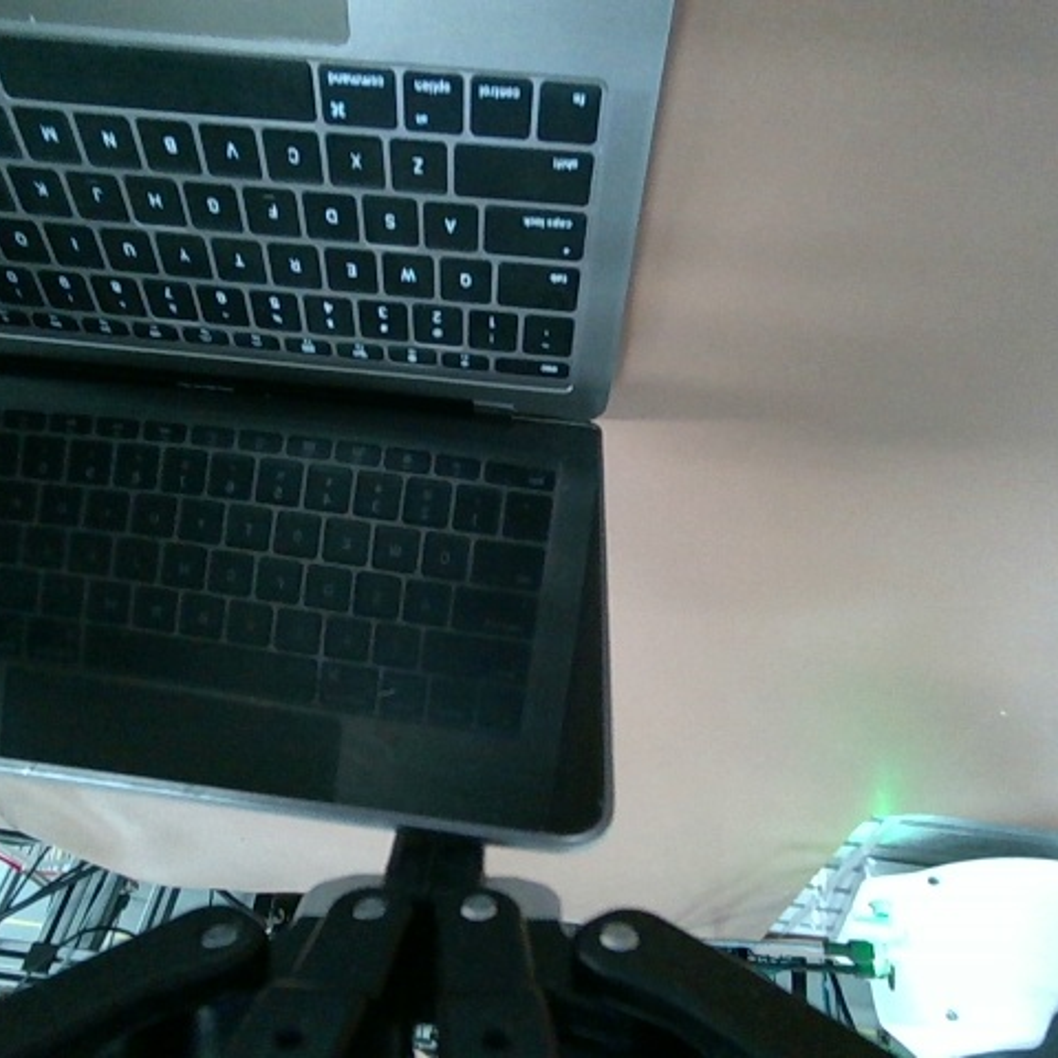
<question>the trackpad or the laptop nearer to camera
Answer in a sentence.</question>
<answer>Between the trackpad and the laptop, the one that comes first in depth is the trackpad.</answer>
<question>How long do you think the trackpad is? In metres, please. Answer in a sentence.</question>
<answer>The length of the trackpad is about 0.082 meters.</answer>
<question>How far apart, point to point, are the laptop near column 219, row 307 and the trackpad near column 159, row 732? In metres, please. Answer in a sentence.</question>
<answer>Going straight from the laptop near column 219, row 307 to the trackpad near column 159, row 732 covers 0.158 meters.</answer>
